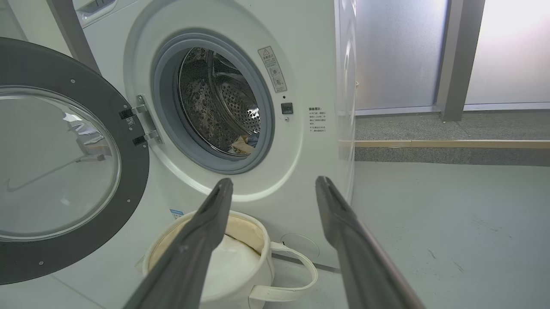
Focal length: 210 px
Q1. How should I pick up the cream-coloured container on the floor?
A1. Take hold of it by its looped handle and lift it gently, keeping it level.

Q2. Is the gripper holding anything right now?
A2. No, it looks empty.

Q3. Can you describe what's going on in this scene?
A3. A white front-loading appliance stands open with its round door swung to the left, showing a perforated metal interior. A cream container with a handle sits on the pale floor in front of it, and two dark gripper fingers reach in from the bottom. Frosted panels and a speckled ledge are visible on the right.

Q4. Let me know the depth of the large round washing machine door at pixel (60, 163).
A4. 42.9 centimetres

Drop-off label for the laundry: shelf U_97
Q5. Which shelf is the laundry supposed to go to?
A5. Shelf U_97

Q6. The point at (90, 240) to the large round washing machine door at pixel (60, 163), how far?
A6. 19.4 centimetres

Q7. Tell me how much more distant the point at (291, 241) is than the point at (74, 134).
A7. 14.2 centimetres

